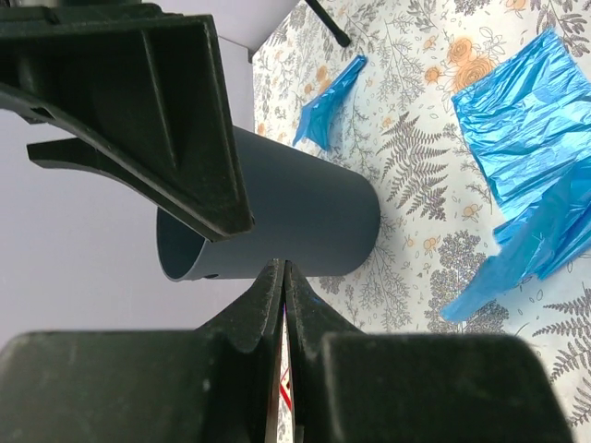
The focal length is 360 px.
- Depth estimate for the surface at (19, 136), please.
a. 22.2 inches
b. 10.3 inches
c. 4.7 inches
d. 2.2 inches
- a
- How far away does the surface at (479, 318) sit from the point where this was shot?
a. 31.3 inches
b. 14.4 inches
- b
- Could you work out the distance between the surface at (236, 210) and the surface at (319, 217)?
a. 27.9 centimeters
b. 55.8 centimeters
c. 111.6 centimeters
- a
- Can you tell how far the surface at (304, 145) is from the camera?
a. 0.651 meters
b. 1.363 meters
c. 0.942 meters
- a
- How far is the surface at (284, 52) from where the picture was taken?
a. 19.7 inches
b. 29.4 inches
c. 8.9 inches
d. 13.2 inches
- b
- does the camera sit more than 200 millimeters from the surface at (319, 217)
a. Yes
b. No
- a
